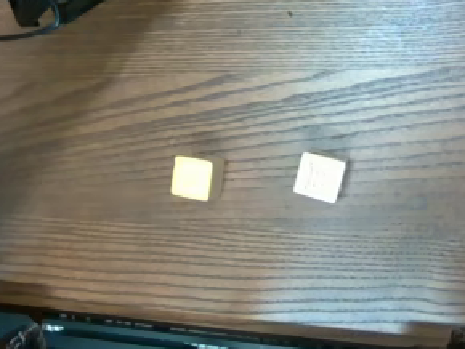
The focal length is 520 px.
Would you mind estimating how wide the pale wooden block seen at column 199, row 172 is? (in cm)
around 3.7 cm
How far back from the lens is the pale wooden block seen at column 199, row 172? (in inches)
around 15.1 in
